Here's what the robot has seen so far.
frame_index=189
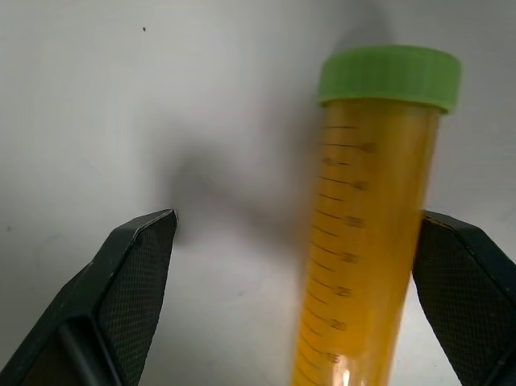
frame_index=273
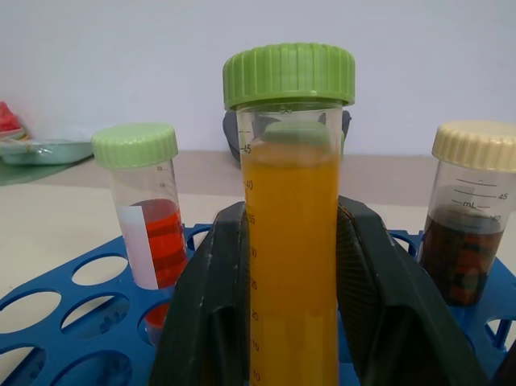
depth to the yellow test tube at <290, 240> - 3.1 in
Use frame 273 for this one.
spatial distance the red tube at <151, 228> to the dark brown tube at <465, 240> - 5.1 in
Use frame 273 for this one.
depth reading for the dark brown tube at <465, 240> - 5.0 in
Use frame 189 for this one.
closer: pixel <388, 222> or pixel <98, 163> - pixel <388, 222>
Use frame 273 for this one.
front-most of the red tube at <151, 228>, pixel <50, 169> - the red tube at <151, 228>
